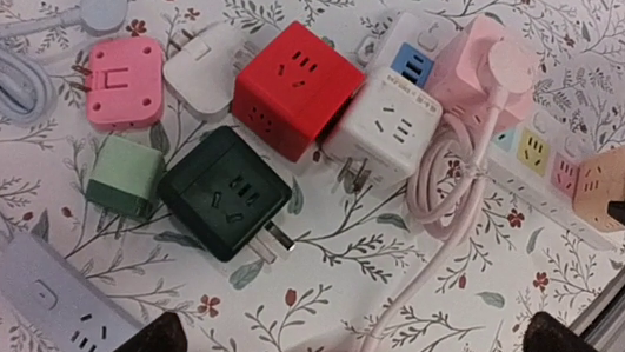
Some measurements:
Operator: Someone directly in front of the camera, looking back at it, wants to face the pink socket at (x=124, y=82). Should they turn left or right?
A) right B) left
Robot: A) right
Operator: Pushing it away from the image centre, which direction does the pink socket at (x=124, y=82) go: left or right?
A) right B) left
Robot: B) left
